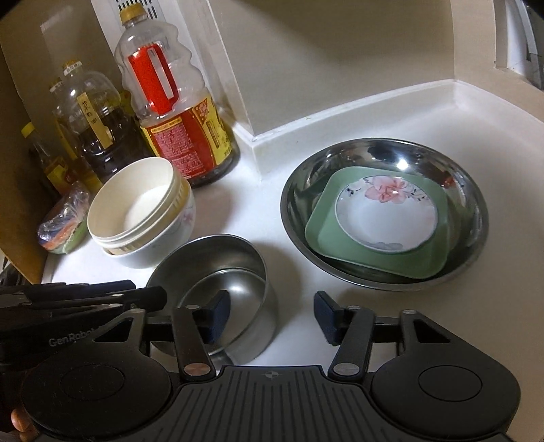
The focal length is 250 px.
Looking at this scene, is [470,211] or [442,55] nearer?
[470,211]

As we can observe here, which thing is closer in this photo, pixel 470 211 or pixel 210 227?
pixel 470 211

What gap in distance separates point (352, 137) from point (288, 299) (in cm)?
26.3

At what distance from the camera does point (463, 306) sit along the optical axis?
0.542 feet

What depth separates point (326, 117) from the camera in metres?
0.313

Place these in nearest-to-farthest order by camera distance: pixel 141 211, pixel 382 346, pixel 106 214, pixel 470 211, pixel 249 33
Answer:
pixel 382 346
pixel 470 211
pixel 249 33
pixel 106 214
pixel 141 211

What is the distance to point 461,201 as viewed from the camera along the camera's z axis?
0.202m

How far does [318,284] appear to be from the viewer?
21.9 cm

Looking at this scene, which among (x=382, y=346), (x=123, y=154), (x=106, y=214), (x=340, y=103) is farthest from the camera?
(x=123, y=154)

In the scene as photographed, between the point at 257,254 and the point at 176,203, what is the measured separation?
9.8cm

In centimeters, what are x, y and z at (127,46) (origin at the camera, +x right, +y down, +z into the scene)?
(-17.6, -23.2, 21.0)

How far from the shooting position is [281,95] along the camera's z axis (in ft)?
0.927

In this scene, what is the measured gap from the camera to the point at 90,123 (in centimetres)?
28.6

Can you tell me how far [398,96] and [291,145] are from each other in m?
0.212

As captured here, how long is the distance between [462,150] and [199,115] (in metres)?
0.382

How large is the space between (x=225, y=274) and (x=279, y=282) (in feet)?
0.179

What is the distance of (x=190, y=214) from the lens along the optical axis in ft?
0.825

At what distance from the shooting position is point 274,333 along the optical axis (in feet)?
0.654

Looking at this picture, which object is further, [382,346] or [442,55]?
[442,55]

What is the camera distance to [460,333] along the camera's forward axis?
6.01 inches

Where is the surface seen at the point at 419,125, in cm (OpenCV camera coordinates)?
(25.3, -18.8, 35.2)

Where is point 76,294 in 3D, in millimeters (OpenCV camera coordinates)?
(-142, 43, 143)

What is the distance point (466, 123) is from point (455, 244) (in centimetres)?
32.8
